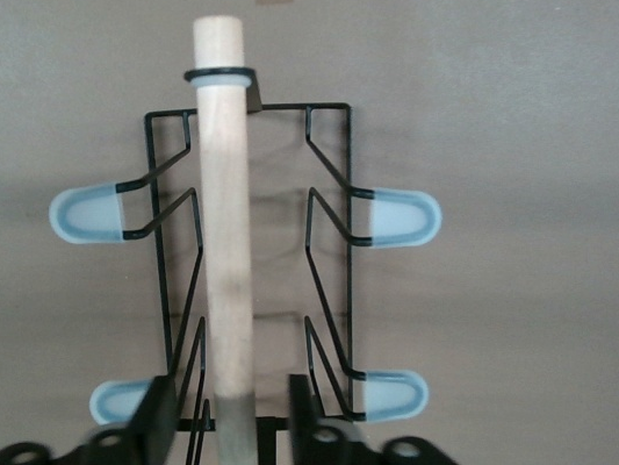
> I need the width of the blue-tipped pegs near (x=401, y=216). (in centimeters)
The true width of the blue-tipped pegs near (x=401, y=216) is 2.5 cm.
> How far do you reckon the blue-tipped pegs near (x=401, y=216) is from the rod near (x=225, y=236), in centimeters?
The Euclidean distance from the blue-tipped pegs near (x=401, y=216) to the rod near (x=225, y=236) measures 6.4 cm.
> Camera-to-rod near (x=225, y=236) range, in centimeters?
The distance between the camera and the rod near (x=225, y=236) comes out to 13.0 cm.
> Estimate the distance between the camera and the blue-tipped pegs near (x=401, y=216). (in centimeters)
From where the picture was taken, the blue-tipped pegs near (x=401, y=216) are about 15.4 cm away.
